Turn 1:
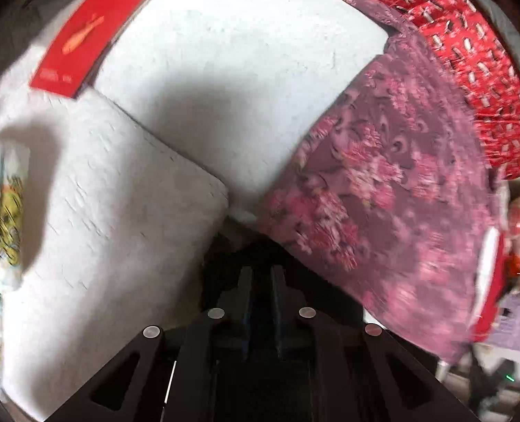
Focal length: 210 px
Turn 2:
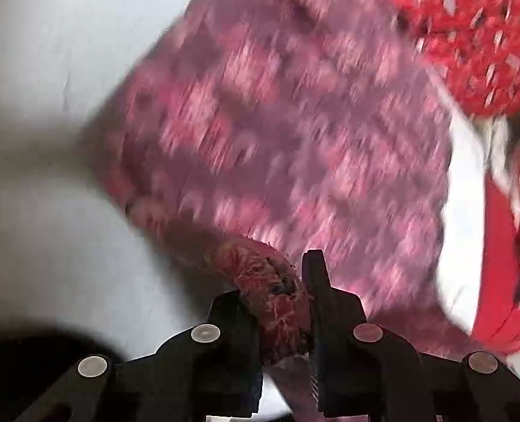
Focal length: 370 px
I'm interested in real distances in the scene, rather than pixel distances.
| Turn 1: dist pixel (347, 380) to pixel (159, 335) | 65 mm |
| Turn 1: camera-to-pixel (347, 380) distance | 41 mm |
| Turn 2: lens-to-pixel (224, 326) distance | 84 mm |
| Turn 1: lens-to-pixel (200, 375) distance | 45 mm |
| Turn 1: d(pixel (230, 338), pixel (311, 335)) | 30 mm |
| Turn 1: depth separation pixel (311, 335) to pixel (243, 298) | 23 mm |
